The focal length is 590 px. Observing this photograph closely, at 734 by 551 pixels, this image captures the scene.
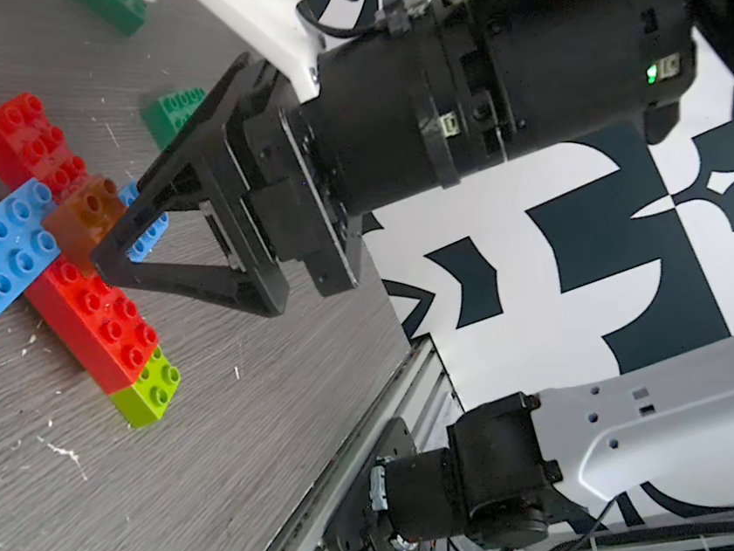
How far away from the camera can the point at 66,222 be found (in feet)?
0.759

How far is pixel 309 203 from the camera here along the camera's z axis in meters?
0.190

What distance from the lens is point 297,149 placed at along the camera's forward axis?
0.611 feet

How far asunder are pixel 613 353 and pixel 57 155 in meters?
0.675

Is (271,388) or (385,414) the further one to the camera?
(385,414)

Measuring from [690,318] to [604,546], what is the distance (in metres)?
0.271

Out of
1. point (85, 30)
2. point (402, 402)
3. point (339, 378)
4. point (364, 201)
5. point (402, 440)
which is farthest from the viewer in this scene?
point (402, 402)

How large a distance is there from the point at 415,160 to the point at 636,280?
1.989 ft

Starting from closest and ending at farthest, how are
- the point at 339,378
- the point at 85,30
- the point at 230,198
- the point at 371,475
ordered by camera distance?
the point at 230,198 → the point at 85,30 → the point at 371,475 → the point at 339,378

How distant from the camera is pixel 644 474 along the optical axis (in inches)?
17.02

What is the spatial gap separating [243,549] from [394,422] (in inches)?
10.60

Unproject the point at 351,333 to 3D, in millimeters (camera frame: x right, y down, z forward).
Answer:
(-21, 54, 597)

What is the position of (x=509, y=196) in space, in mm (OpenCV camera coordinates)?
(154, -87, 759)

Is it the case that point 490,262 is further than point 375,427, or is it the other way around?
point 490,262

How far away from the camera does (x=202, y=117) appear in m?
0.198

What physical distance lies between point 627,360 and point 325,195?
0.652 metres

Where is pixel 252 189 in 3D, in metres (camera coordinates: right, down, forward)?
(-0.038, -0.026, 0.189)

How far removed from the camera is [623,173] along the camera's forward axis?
0.728m

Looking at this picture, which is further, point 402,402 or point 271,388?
point 402,402

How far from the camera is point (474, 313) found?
2.621 ft

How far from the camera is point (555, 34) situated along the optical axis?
0.191 meters

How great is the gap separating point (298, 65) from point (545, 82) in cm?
7.7

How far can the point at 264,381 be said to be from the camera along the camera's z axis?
42.6cm
